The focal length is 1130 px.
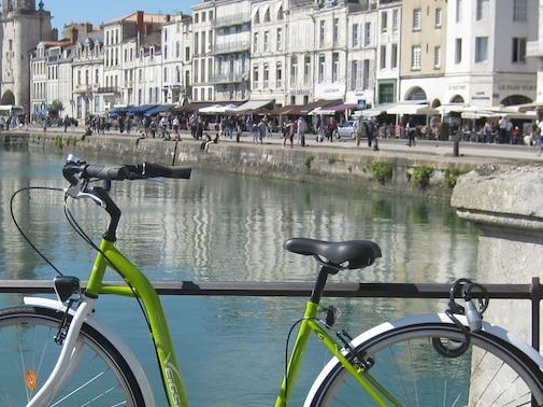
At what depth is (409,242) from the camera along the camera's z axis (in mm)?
28769

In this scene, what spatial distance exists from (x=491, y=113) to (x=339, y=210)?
2658 cm

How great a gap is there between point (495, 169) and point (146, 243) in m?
24.3

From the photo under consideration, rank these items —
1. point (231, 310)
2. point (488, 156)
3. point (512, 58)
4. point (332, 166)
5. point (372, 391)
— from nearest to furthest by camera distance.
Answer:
1. point (372, 391)
2. point (231, 310)
3. point (488, 156)
4. point (332, 166)
5. point (512, 58)

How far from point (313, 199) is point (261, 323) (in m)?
27.0

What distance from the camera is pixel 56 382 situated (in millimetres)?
3516

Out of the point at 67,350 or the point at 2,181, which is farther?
the point at 2,181

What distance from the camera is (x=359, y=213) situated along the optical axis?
36.8m

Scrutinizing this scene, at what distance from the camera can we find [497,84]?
66233mm

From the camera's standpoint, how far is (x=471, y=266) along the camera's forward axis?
951 inches

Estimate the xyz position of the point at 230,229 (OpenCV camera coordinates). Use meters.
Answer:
(-1.16, 0.75, 32.16)

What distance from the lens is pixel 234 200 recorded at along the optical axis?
42740 millimetres

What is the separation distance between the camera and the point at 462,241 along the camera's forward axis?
28.9 metres

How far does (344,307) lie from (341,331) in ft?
45.5

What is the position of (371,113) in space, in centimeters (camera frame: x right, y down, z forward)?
(613, -548, 6932)

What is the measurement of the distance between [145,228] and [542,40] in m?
38.0

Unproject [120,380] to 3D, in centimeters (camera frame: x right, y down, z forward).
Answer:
(-47, 55, 346)

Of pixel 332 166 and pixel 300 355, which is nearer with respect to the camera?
pixel 300 355

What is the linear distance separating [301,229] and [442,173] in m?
9.87

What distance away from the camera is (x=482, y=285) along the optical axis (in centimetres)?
347

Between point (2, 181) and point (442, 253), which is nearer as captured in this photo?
point (442, 253)

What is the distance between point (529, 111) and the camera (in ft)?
205

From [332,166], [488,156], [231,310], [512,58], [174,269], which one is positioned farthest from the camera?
[512,58]
